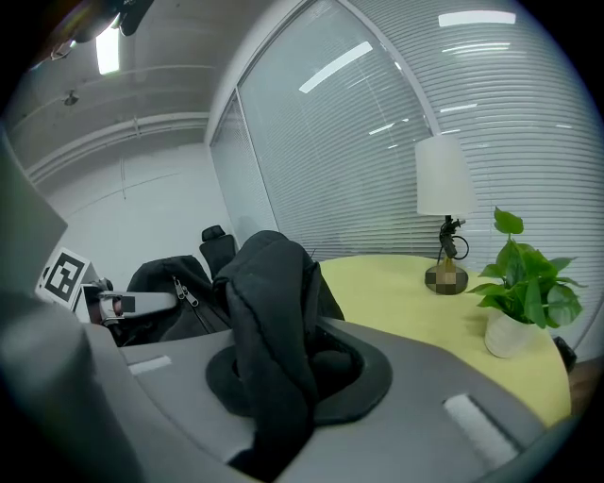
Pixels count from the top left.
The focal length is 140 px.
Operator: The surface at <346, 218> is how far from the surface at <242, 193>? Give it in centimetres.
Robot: 118.4cm
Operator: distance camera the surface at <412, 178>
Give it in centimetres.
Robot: 45.2cm
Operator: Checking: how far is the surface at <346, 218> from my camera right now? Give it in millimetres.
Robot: 725mm
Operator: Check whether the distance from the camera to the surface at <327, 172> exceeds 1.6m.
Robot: No
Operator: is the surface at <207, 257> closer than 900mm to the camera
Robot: No
